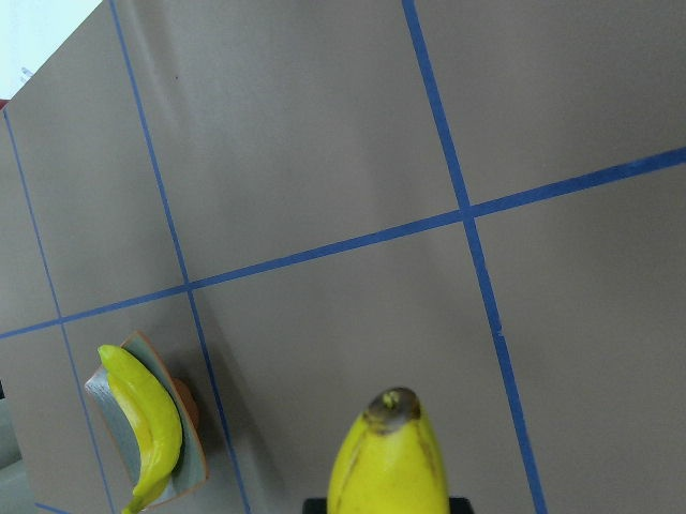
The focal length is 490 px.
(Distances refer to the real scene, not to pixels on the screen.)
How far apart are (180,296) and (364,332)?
0.299 meters

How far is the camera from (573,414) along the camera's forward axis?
0.384 metres

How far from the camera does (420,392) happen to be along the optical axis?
1.527 feet

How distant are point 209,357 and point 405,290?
321 mm

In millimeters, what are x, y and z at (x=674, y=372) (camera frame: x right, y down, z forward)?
(228, 81, 339)

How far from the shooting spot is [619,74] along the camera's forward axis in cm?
32.9

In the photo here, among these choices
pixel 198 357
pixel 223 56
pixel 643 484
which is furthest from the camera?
pixel 198 357

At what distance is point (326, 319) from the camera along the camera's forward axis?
0.519m

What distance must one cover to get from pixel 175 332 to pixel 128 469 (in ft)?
0.739

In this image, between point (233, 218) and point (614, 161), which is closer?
point (614, 161)

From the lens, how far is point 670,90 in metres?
0.314

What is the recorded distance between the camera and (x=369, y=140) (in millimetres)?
452

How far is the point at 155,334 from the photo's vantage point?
0.720 meters

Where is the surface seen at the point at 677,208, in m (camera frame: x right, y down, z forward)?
(0.219, -0.031, 0.322)

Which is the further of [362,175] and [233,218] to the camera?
[233,218]

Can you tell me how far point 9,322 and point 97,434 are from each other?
0.365 m

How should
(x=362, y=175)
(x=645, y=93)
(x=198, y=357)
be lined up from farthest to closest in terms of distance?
(x=198, y=357) > (x=362, y=175) > (x=645, y=93)

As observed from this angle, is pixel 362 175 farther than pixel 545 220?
Yes

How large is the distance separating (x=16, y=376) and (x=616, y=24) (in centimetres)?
125.3

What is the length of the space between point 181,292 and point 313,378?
0.774ft

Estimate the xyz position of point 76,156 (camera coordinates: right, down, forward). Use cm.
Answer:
(-41.6, -15.4, 76.9)

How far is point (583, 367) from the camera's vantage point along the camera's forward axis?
374mm

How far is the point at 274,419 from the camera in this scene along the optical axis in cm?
59.4
